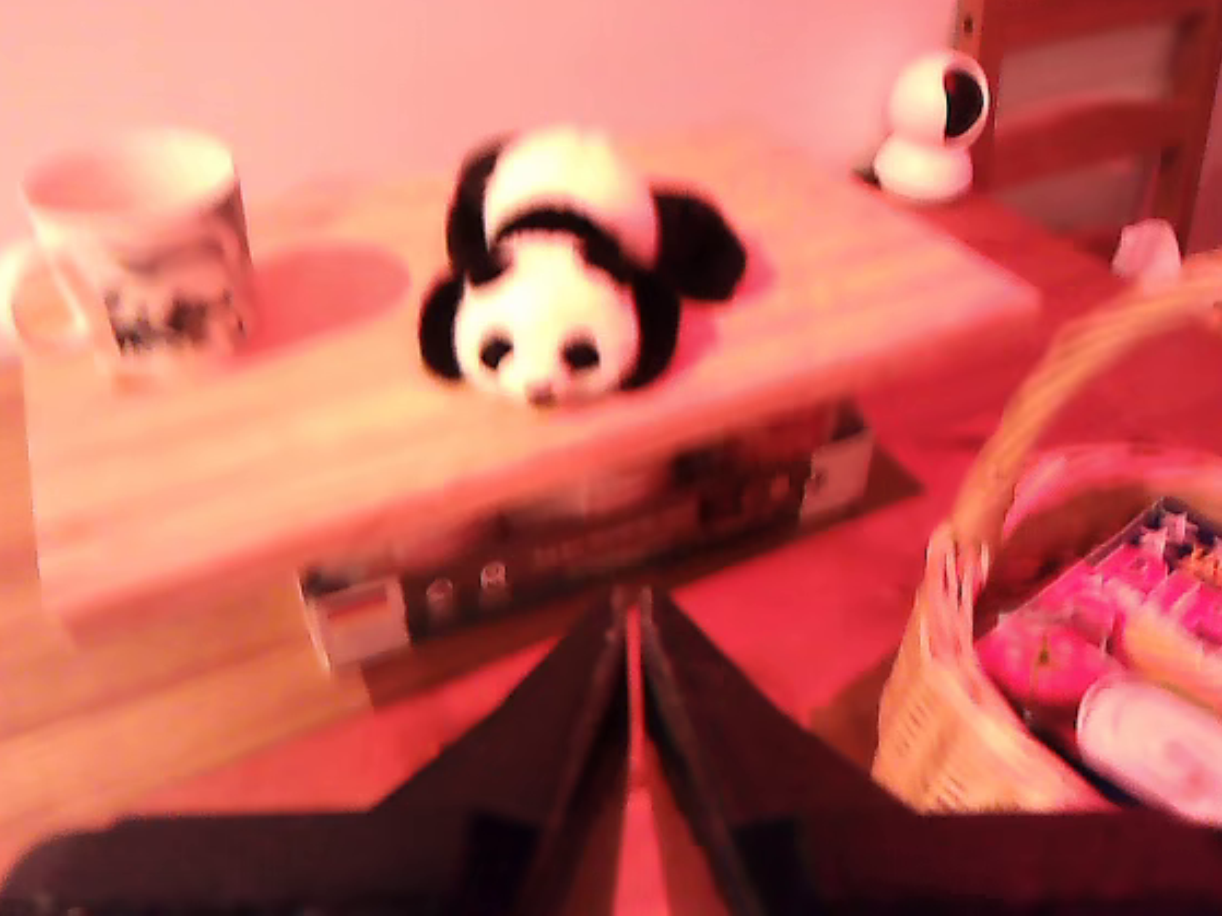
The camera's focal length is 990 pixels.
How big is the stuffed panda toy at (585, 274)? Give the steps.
True size ≈ 12.0 cm
Opposite edges: (446, 235), (680, 301)
Size in pixels = √((680 − 446)² + (301 − 235)²) = 243 px
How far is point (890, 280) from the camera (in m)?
0.516
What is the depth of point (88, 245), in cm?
38.2
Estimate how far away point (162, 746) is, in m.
0.453
